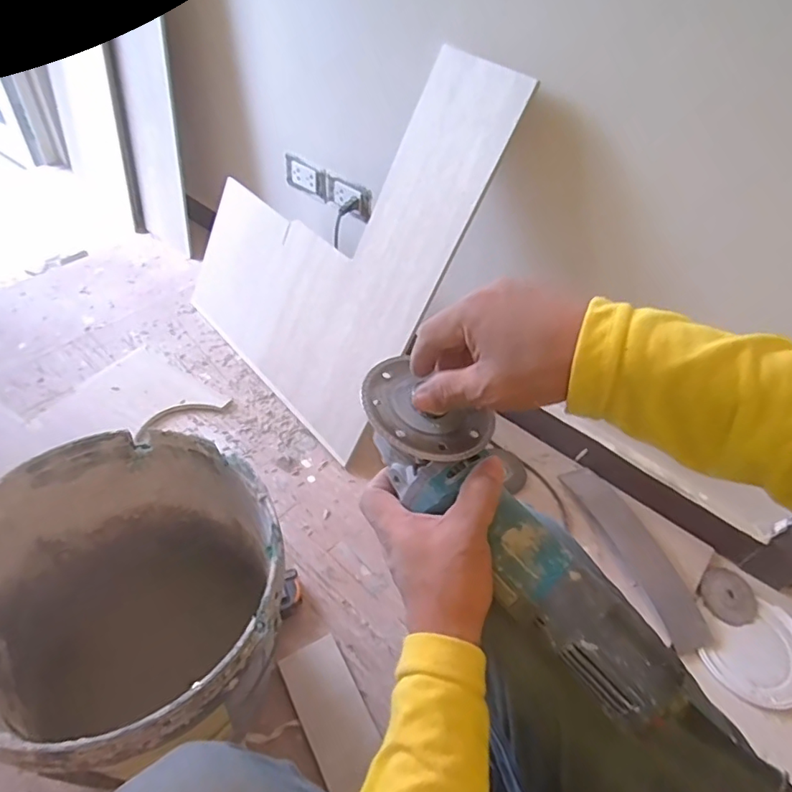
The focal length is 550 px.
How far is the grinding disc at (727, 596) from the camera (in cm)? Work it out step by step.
Opposite edges: (704, 572), (753, 621)
Actual size ≈ 11.1 cm
Apparent size = √((753 - 704)² + (621 - 572)²) = 69 px
Distance from the camera = focal length · actual size / apparent size = 550 · 11.1 / 69 = 88.5 cm
